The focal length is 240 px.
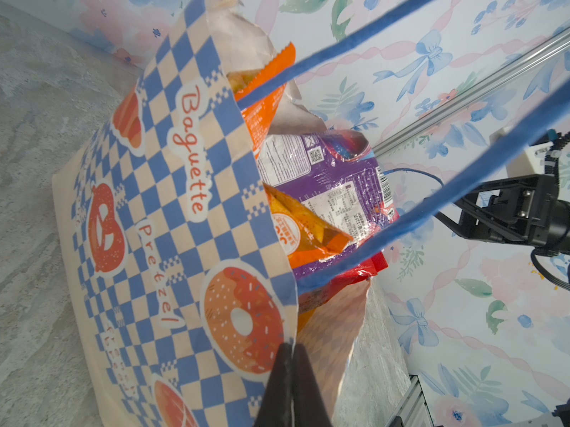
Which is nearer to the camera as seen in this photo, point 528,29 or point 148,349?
point 148,349

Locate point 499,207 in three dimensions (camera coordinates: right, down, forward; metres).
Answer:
(0.256, -0.007, 0.272)

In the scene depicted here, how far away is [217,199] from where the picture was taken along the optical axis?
0.342ft

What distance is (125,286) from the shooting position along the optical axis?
16.3cm

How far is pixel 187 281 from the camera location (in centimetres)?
12.1

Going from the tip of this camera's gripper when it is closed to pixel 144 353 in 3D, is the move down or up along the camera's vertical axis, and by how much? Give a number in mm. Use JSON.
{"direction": "down", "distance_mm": 33}

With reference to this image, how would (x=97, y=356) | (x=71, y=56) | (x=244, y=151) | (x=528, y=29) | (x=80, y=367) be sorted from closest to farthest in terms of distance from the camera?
(x=244, y=151), (x=97, y=356), (x=80, y=367), (x=71, y=56), (x=528, y=29)

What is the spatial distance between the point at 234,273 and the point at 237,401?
2.20 inches

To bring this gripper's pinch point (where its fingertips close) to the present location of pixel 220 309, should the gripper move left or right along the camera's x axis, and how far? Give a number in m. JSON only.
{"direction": "left", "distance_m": 0.034}

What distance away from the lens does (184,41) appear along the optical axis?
0.108 meters

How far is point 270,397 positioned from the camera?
6.6cm

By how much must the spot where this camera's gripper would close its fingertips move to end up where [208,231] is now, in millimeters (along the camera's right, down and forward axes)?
(-39, -44, 14)

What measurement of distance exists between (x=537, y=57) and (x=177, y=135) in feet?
3.237

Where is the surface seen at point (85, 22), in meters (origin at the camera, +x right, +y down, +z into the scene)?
(-0.296, -0.267, 0.374)

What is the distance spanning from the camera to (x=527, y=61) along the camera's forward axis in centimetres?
64.7

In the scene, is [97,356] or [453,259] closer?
[97,356]

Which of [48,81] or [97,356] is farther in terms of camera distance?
[48,81]

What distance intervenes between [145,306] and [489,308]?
89.1 centimetres

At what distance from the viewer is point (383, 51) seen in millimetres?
553

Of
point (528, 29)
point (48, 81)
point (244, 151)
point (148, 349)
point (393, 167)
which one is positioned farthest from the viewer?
point (393, 167)

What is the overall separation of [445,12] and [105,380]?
79.2cm

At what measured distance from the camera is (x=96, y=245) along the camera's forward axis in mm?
186

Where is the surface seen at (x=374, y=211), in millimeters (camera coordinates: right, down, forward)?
(80, -1, 208)

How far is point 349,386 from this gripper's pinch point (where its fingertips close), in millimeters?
554

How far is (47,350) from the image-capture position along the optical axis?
236mm

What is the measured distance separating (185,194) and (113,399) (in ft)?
0.677

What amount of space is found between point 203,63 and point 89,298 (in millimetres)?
212
